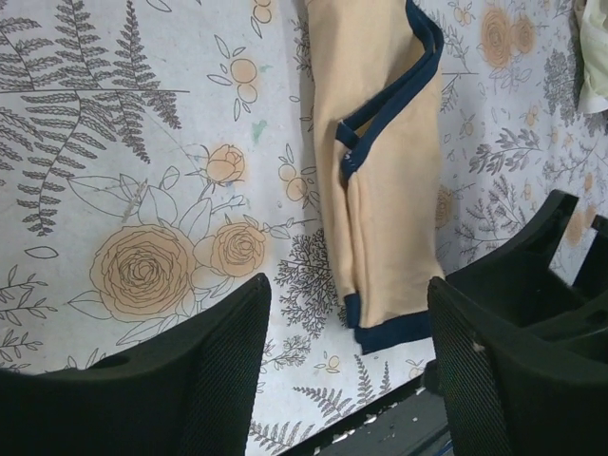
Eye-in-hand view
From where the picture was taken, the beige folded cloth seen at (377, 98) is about 20.6 cm away.
